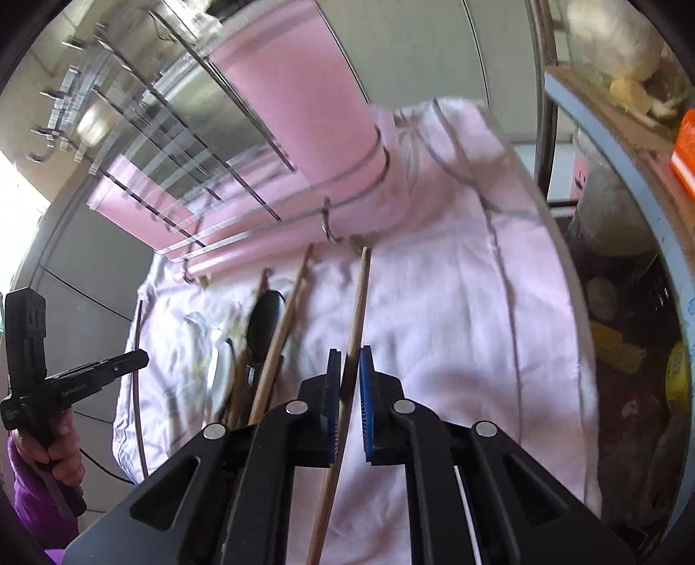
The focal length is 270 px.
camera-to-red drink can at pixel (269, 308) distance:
Not in this picture.
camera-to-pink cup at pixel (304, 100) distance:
107 mm.
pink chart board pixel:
Pink chart board not visible.
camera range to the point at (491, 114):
204 mm.
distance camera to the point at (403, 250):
182 mm.
